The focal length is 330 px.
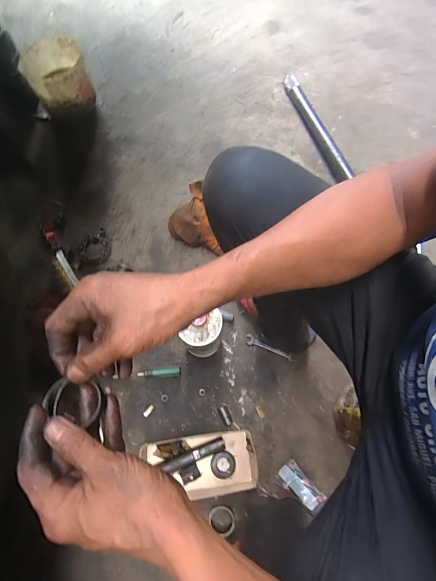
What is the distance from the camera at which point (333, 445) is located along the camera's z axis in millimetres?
697

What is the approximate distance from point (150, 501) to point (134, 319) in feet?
0.429

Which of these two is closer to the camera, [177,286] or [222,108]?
[177,286]

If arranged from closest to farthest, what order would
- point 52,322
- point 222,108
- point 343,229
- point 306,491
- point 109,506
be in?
point 109,506 < point 52,322 < point 343,229 < point 306,491 < point 222,108

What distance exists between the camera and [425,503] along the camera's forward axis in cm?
34.4

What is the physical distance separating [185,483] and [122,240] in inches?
22.99

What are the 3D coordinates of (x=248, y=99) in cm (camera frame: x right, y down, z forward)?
(9.1, -58.0, 98.8)

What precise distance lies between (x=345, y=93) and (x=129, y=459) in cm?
115.0

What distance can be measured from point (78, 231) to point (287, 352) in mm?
613

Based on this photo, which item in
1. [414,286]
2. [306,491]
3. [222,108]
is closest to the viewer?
[414,286]

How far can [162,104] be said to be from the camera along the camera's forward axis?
3.241ft

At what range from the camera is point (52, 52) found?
89.5cm

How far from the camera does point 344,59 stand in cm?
102.4

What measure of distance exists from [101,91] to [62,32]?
27.9cm

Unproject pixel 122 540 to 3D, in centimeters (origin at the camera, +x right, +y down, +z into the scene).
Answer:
(-6.5, 17.1, 22.2)

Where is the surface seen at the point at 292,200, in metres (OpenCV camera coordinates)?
(0.084, -0.101, 0.366)

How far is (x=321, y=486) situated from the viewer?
66.7 centimetres

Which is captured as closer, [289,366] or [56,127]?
[289,366]

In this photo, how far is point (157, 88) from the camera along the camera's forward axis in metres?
1.001

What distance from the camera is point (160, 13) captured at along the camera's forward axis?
42.77 inches

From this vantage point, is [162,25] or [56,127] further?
[162,25]

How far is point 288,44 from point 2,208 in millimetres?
1006

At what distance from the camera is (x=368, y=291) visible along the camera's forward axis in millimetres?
384
